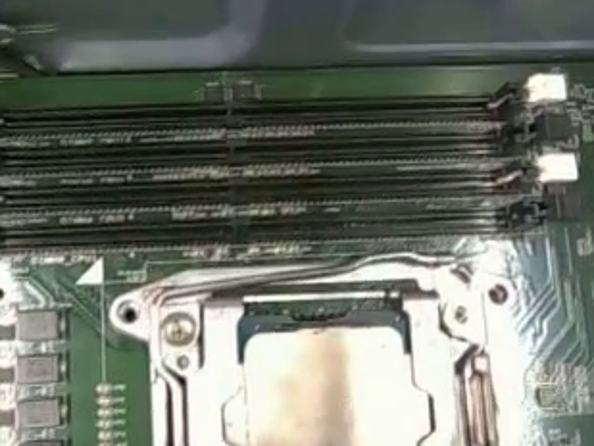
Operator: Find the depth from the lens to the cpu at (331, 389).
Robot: 7.3 inches
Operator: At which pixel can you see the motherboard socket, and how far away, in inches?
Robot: (172, 410), 7.2 inches
